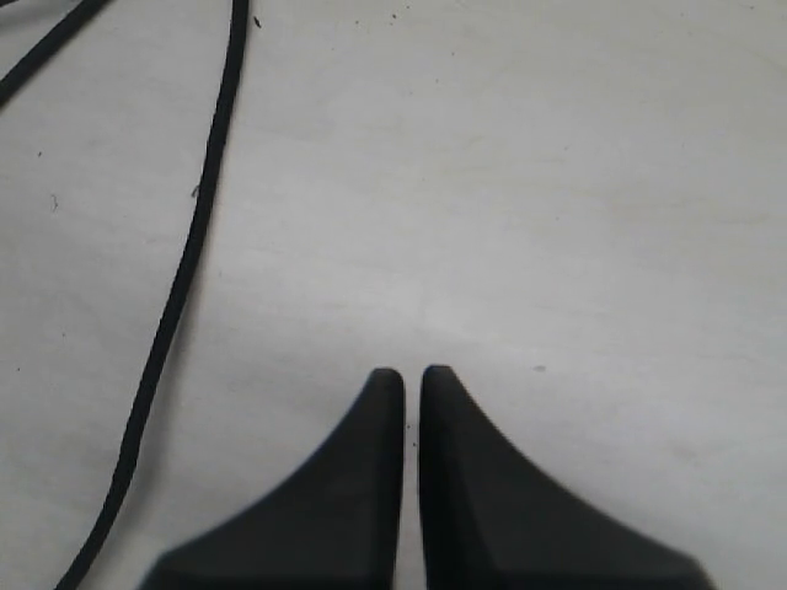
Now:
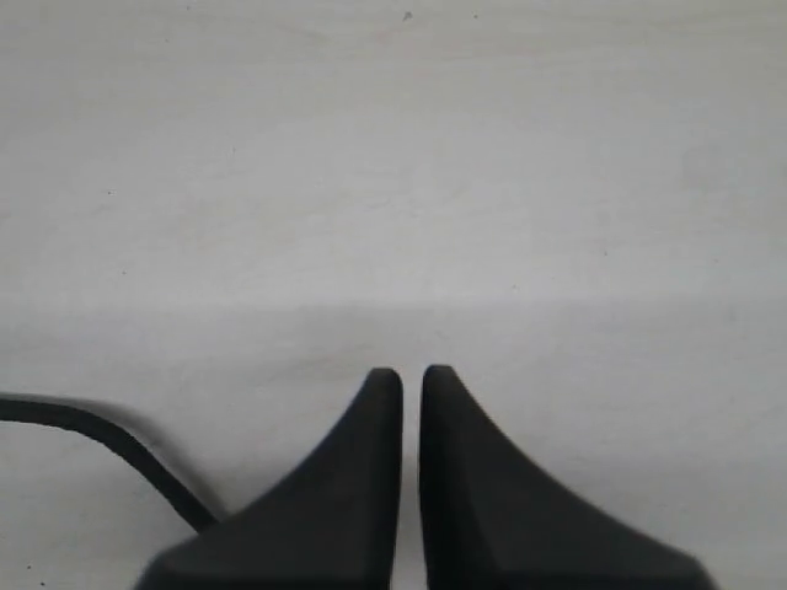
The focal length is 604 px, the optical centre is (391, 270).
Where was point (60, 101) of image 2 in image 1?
[549, 60]
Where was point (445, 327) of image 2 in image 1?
out of view
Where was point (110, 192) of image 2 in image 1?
[565, 147]
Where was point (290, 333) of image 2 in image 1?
[683, 321]
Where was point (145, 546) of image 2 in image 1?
hidden
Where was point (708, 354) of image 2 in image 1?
out of view
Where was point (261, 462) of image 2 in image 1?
[624, 421]
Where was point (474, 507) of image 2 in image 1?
on the gripper
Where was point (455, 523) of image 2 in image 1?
on the gripper
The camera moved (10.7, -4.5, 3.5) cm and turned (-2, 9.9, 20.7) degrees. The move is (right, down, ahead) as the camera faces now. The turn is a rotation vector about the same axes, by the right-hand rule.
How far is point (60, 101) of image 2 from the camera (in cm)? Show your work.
Match in image 1: (549, 60)
Lens distortion: small
Without the rotation = (549, 60) rotated by (2, -9.9, -20.7) degrees = (358, 17)
Parallax in x = 358 - 60 = 298 px
Pixels from centre = 358 - 391 = -33 px
Depth = (focal length * move right - pixels from centre * move ahead) / parallax = (604 * 10.7 - (-33) * 3.5) / 298 = (6462.8 - (-115.5)) / 298 = 6578.3 / 298 = 22.1 cm
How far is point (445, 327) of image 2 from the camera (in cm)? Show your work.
Match in image 1: out of view, so can't triangulate
Depth by eye ≈ 22.6 cm
